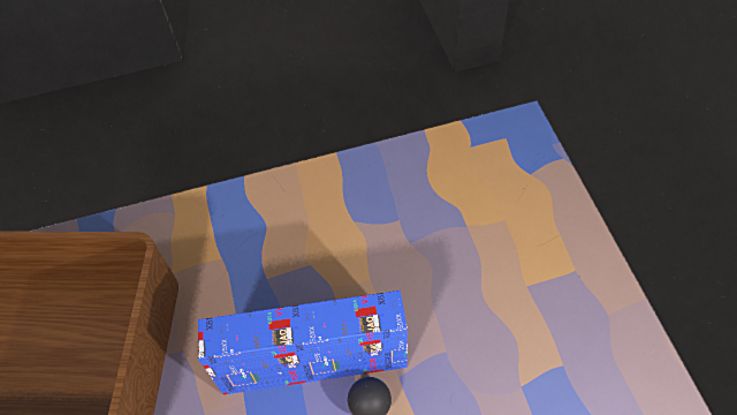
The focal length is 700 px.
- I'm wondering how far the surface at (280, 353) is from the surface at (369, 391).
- 9 centimetres
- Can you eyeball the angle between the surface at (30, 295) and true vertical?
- 90 deg
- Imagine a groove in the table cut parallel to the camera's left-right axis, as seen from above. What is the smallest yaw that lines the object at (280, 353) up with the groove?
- 8 deg
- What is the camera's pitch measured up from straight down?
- 33 deg
